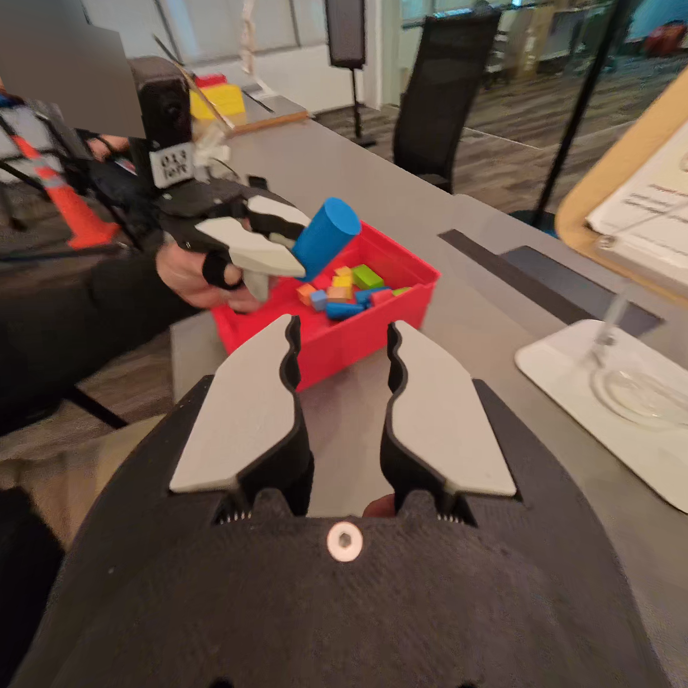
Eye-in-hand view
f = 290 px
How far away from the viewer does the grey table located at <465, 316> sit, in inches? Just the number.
18.4

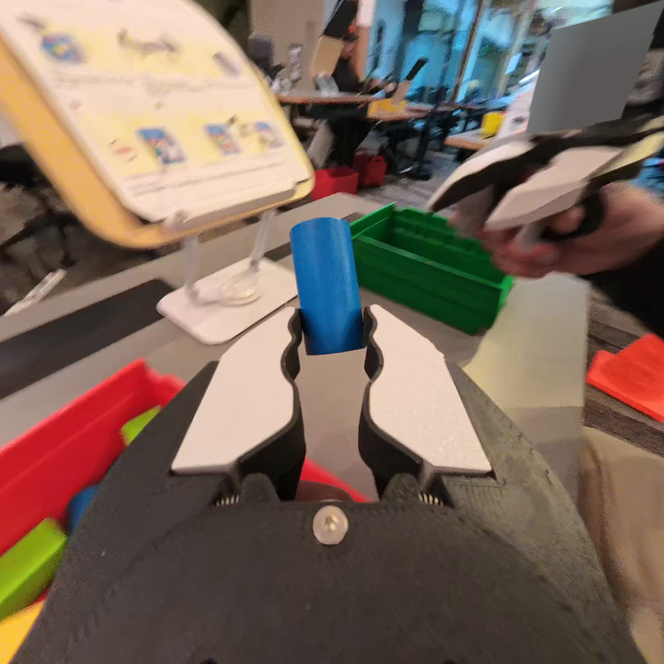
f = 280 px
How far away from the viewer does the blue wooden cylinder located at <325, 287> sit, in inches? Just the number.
4.9

